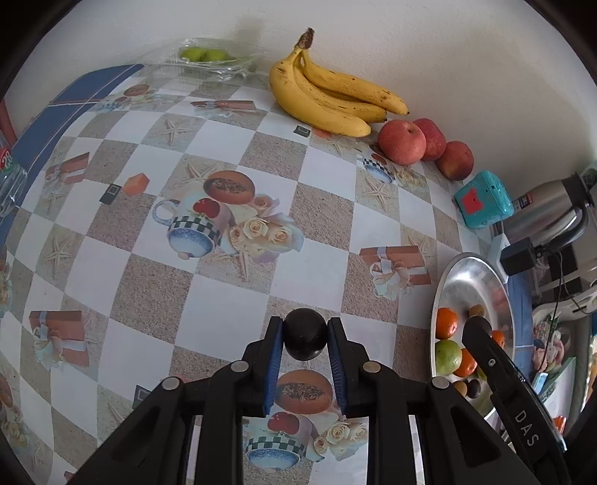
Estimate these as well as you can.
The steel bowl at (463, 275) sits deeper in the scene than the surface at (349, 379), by 194 mm.
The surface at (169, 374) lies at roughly 142 mm from the camera.
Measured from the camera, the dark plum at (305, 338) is 105 mm away.
